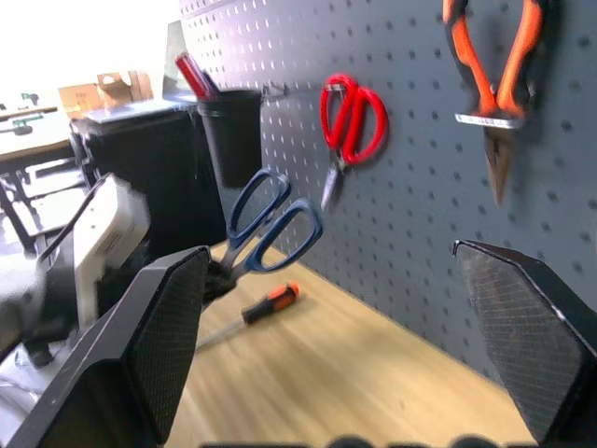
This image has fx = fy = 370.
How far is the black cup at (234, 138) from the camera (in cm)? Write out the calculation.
Physical span ≈ 6.7 cm
Endpoints: (207, 139), (261, 138)
Span in pixels = √((261 − 207)² + (139 − 138)²) = 54 px
Depth = focal length × physical span / span in pixels = 370 × 6.7 / 54 = 45.9 cm
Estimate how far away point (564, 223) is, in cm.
25.2
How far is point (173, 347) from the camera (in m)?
0.08
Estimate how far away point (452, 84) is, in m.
0.28
